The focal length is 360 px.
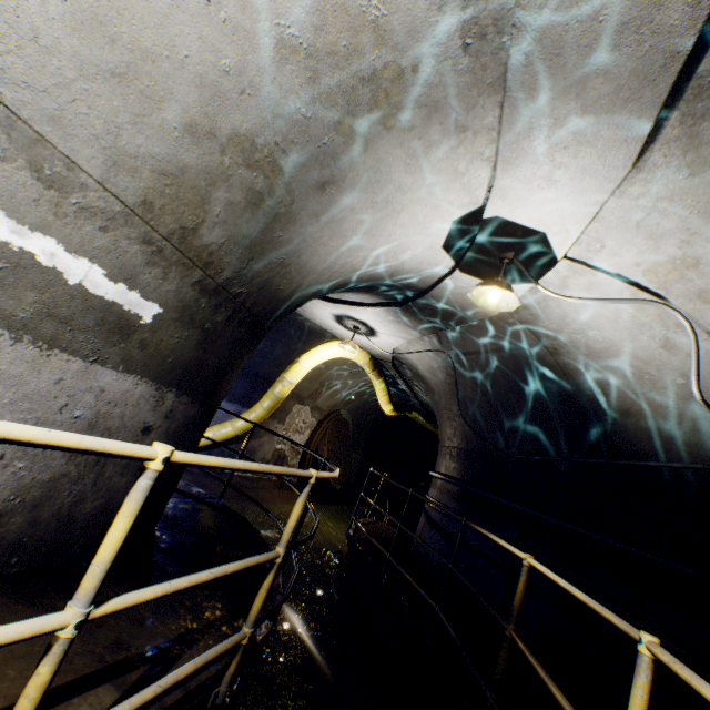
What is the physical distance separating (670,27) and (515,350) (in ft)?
12.5

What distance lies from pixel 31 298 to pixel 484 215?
3.25 metres

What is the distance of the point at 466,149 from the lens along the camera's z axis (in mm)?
2658

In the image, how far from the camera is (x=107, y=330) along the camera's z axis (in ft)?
7.39

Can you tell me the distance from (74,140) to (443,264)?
135 inches

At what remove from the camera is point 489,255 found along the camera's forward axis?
11.8 ft

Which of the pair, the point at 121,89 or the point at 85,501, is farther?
the point at 85,501

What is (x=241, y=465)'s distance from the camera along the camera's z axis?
61.8 inches

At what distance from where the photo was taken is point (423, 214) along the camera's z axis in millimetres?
3309

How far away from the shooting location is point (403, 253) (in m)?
3.91

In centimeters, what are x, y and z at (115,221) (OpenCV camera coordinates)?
(-139, -78, 206)

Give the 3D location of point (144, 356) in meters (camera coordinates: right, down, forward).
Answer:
(-1.50, 0.01, 2.54)

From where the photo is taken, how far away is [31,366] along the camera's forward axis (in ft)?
6.44

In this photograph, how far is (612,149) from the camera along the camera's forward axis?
2.20 metres

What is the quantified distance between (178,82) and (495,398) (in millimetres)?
5608

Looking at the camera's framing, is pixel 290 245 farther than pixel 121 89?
Yes

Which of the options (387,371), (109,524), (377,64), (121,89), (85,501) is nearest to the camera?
(121,89)

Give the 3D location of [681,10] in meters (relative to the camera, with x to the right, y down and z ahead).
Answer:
(1.43, -1.51, 1.56)

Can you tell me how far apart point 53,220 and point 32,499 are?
167 centimetres

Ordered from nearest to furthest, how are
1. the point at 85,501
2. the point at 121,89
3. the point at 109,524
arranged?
1. the point at 121,89
2. the point at 85,501
3. the point at 109,524

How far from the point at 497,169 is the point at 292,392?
8384mm

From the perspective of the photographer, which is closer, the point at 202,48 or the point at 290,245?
the point at 202,48

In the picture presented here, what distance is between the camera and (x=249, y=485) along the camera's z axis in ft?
31.2
